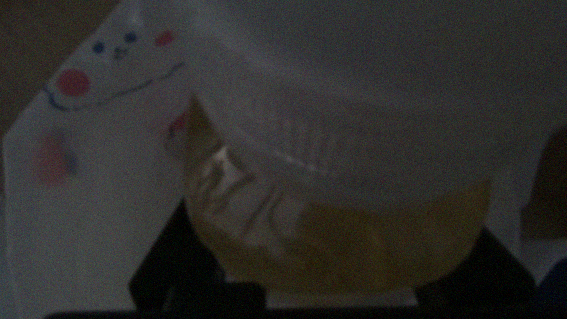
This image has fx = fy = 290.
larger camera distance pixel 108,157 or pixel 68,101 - Pixel 108,157
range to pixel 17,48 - 351 mm
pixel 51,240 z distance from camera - 132 mm
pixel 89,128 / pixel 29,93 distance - 261 mm
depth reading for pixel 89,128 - 138 mm
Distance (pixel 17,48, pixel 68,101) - 339 mm
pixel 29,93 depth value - 314 mm
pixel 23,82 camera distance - 322 mm
